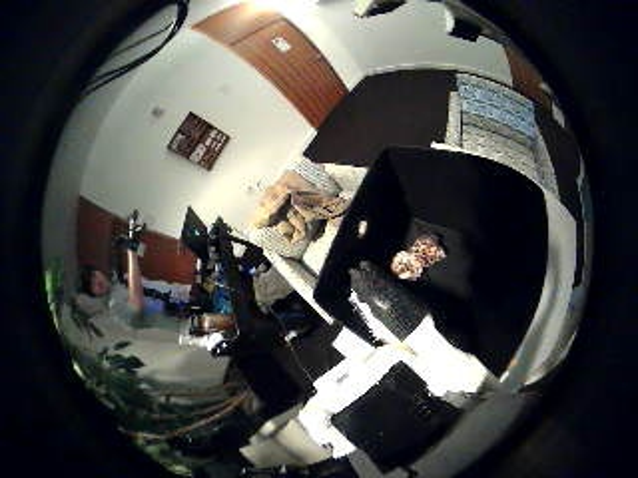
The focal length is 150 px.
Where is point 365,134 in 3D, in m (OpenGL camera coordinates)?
(0.660, 1.330, -1.699)

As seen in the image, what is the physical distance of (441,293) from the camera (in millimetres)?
295

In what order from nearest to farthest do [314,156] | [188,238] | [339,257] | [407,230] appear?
1. [339,257]
2. [407,230]
3. [188,238]
4. [314,156]

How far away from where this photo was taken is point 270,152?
204.0 centimetres

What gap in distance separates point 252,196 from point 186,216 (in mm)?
1525

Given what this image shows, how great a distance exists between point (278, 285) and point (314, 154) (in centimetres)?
196.8

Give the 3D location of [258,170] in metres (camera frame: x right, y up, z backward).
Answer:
(-0.855, 0.960, -2.041)

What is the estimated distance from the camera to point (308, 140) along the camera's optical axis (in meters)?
2.340

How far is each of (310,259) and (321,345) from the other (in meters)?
0.777

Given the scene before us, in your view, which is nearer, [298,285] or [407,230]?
[407,230]

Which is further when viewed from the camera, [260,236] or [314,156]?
[314,156]

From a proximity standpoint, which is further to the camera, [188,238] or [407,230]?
[188,238]

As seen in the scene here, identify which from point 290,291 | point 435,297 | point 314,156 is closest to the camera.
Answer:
point 435,297

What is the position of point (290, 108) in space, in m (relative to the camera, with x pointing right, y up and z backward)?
(-0.404, 1.986, -1.895)

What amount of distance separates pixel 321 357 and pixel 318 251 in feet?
3.048

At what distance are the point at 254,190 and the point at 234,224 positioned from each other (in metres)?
0.601

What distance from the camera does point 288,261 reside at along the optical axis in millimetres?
963

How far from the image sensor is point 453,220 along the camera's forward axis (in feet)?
0.937

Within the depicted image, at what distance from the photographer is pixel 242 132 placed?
1.658 meters

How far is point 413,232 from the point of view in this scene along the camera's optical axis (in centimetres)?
39.4

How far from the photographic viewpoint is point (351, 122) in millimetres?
1931

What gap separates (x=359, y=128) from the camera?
5.879 feet

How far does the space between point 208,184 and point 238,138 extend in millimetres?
736
